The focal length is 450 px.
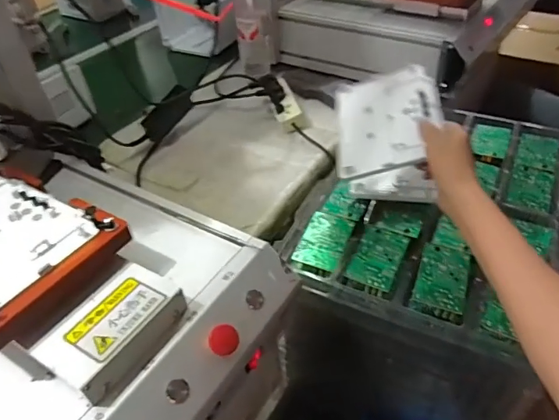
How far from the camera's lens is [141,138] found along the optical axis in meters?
0.91

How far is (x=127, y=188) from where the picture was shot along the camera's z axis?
0.60 meters

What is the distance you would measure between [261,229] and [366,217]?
17.3 cm

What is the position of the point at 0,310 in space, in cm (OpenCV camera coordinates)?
(-22.9, 8.3, 37.7)

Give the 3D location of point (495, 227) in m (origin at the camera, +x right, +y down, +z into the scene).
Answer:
(0.211, 0.017, 0.433)

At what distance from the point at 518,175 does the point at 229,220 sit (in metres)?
0.47

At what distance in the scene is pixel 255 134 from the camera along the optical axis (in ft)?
3.12

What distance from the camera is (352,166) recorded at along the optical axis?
0.59 metres

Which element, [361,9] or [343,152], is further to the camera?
[361,9]

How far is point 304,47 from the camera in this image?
1.05 m

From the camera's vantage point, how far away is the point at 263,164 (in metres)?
0.87

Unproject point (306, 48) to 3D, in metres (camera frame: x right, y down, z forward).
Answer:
(0.063, -0.364, 1.050)

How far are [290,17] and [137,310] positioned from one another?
825mm

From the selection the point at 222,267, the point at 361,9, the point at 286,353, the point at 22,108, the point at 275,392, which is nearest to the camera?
the point at 222,267

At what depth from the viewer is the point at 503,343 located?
19.59 inches

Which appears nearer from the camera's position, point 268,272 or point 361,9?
point 268,272

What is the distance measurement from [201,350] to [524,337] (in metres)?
0.30

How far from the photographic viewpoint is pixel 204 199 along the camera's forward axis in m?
0.80

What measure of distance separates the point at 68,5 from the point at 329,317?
1.31m

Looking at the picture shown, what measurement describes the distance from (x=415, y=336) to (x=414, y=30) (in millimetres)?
627

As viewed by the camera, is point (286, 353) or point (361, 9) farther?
point (361, 9)

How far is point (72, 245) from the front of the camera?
1.421 ft

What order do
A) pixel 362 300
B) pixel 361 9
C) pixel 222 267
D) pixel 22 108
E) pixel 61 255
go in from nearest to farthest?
pixel 61 255 < pixel 222 267 < pixel 362 300 < pixel 22 108 < pixel 361 9
